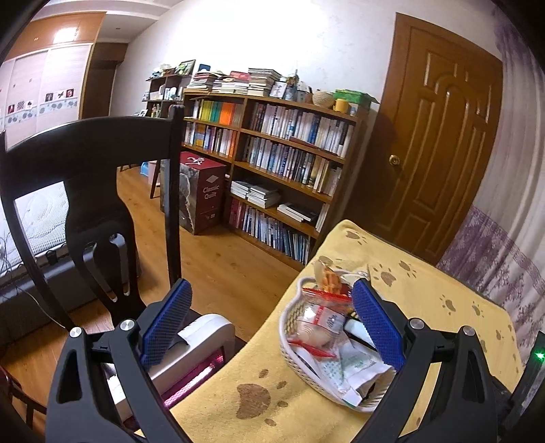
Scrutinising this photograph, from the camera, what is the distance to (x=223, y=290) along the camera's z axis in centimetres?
120.9

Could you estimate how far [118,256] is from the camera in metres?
0.353

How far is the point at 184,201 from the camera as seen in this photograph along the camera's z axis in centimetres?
152.7

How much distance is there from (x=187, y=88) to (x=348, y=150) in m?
1.586

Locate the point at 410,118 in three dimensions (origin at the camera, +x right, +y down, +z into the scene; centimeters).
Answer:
(88.6, -66.3, 98.9)

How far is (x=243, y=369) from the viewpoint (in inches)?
7.39

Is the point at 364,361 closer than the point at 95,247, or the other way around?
the point at 364,361

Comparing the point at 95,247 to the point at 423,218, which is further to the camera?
the point at 423,218

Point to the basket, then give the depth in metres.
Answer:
(290, 324), 0.187 metres

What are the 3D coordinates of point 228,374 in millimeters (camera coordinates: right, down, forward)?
(-45, 161, 177)

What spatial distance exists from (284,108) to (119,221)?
127.3cm

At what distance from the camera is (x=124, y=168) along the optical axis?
2.443 meters

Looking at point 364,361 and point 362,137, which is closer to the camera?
point 364,361

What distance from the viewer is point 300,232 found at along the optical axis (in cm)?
147.8

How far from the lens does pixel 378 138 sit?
115.5cm

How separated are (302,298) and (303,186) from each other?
3.915ft

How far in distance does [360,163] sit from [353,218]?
0.399 meters

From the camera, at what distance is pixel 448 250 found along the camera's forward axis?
946 millimetres
